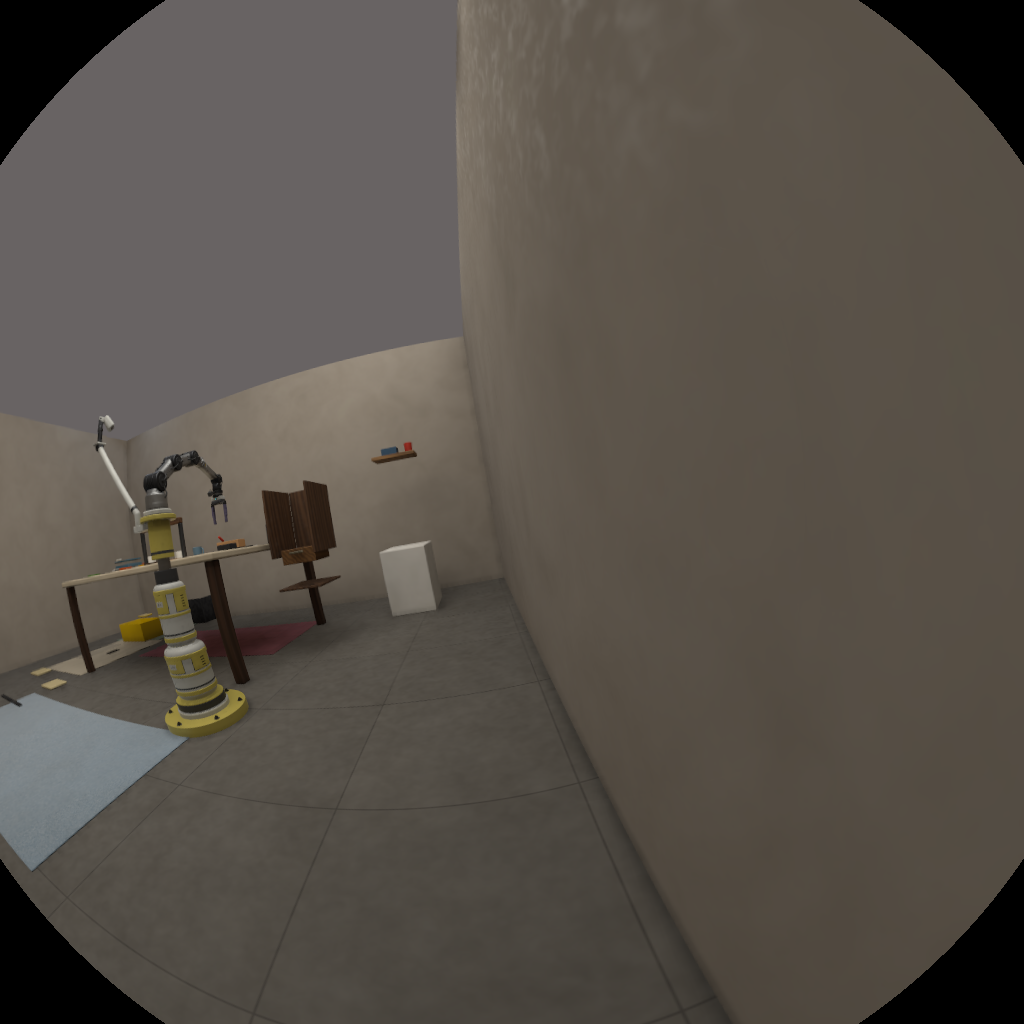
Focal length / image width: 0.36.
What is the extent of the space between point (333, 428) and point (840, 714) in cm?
397.7

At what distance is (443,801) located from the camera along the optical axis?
688 mm

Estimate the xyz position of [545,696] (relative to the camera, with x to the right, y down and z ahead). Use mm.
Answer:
(115, 633, 1169)

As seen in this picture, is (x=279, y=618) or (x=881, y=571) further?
(x=279, y=618)

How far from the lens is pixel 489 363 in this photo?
1.509m

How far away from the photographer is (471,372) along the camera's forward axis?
3.096 m

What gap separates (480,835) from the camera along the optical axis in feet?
1.861

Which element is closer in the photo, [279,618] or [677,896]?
[677,896]

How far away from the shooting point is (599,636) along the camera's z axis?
574 millimetres

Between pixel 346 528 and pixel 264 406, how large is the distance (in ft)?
5.578

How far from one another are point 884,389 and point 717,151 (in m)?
0.161

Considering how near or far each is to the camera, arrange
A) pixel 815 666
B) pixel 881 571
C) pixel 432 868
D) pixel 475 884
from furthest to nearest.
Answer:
pixel 432 868
pixel 475 884
pixel 815 666
pixel 881 571

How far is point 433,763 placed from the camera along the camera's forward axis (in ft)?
2.796

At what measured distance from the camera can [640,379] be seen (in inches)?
11.85

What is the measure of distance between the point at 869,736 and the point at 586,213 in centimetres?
47.9

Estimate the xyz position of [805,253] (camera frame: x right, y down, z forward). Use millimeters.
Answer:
(133, -117, 102)

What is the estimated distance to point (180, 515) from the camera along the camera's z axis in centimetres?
321.7

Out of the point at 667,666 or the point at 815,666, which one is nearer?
the point at 815,666

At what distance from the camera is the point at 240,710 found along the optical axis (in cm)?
109.3

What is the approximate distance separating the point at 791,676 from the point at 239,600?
4573 mm

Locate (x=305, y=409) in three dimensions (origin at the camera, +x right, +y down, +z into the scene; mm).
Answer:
(-2165, -1075, 3397)

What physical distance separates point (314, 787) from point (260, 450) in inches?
144.98

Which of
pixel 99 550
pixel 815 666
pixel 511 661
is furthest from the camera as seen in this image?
pixel 99 550
